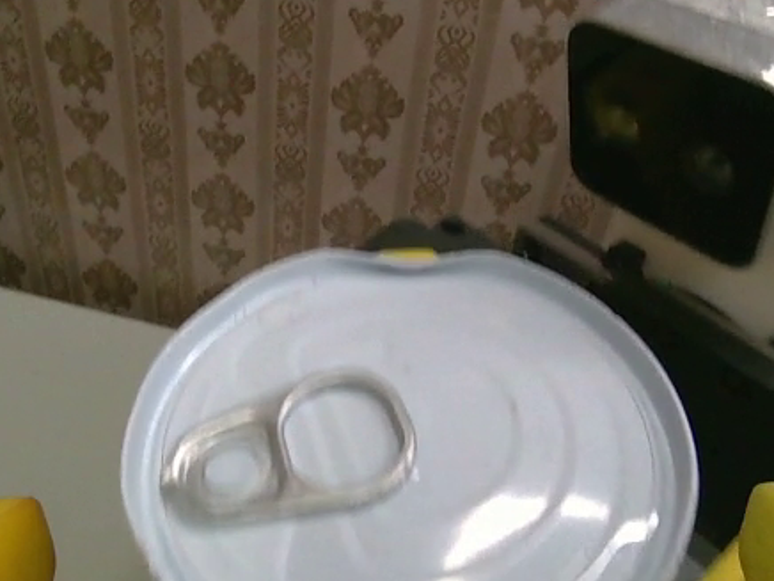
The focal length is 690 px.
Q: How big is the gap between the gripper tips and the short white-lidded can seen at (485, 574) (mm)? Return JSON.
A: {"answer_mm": 16}
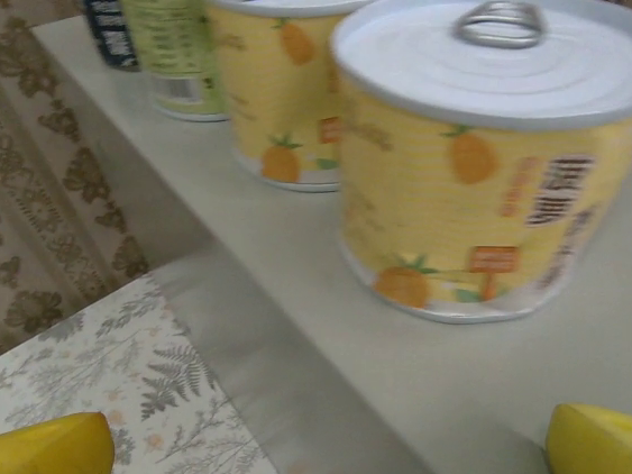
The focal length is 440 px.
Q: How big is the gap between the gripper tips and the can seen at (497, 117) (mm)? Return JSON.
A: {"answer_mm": 71}
